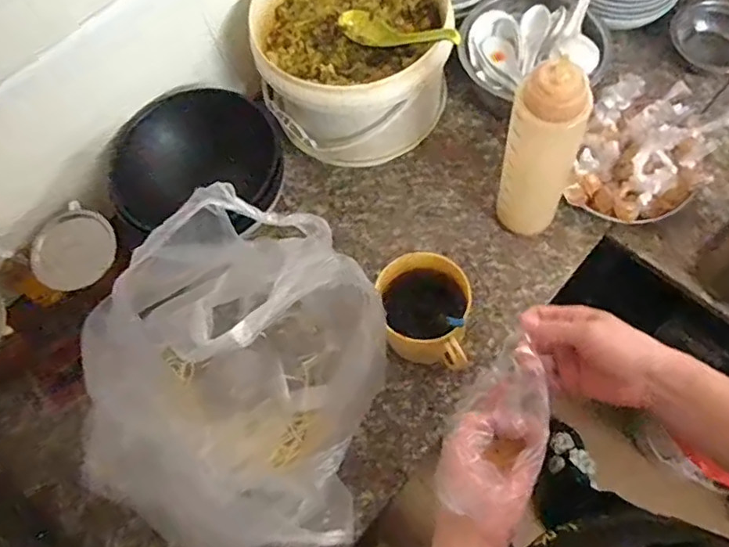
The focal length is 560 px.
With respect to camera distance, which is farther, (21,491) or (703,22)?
(703,22)

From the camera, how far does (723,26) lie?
0.746 meters

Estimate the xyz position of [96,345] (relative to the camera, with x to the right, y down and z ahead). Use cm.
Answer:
(-24.7, 6.7, 54.9)

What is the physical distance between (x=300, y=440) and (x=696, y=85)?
689mm

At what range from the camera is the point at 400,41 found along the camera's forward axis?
668 millimetres

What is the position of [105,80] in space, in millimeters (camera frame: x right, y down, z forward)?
(-384, -289, 893)

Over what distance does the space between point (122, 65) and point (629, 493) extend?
4.113 ft

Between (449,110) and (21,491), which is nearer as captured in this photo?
(21,491)

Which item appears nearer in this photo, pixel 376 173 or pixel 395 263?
pixel 395 263

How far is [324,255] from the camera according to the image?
1.619 ft

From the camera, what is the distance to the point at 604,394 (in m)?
0.438

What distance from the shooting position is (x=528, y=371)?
0.424 metres

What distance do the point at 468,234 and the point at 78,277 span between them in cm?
46.1

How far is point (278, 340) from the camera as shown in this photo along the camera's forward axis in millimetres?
662

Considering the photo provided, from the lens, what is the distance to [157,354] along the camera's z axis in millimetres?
511

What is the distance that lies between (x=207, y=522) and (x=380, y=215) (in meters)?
0.404

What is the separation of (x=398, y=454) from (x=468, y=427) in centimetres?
18.8

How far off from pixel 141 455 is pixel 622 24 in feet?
2.581

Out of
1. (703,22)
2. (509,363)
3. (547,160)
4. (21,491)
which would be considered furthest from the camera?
(703,22)

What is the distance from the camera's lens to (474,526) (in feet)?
1.284

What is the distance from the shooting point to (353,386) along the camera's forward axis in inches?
21.13

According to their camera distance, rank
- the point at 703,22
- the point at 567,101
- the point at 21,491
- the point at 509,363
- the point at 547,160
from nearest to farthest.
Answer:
the point at 509,363, the point at 567,101, the point at 547,160, the point at 21,491, the point at 703,22

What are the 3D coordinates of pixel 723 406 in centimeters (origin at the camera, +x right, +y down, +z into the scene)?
(25.8, 9.5, 38.0)
